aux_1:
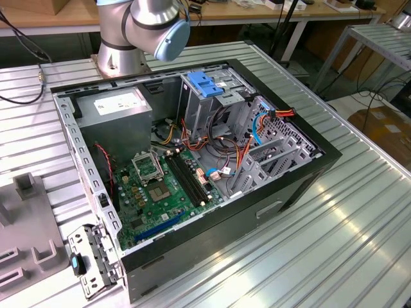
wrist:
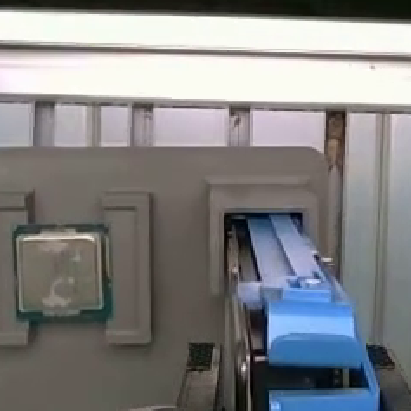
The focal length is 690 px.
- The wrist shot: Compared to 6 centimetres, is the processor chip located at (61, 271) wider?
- no
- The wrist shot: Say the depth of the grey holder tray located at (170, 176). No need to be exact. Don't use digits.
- twenty-seven centimetres
